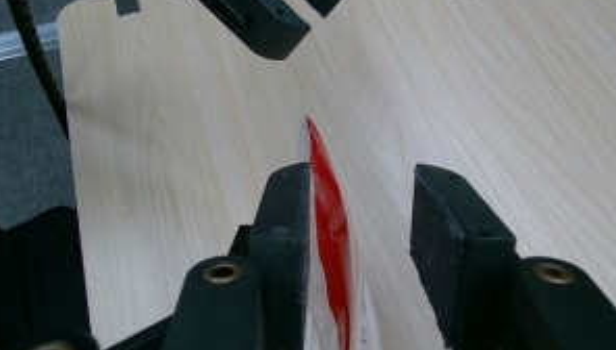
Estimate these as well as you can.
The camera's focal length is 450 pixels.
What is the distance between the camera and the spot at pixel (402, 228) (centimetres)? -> approximately 32.7 cm
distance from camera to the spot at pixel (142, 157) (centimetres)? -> approximately 35.9 cm
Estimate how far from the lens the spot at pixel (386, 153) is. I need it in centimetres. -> approximately 35.5 cm
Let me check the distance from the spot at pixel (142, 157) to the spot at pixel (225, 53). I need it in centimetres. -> approximately 11.9 cm
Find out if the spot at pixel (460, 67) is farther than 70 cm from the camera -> no
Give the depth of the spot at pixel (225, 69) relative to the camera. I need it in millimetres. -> approximately 396 mm
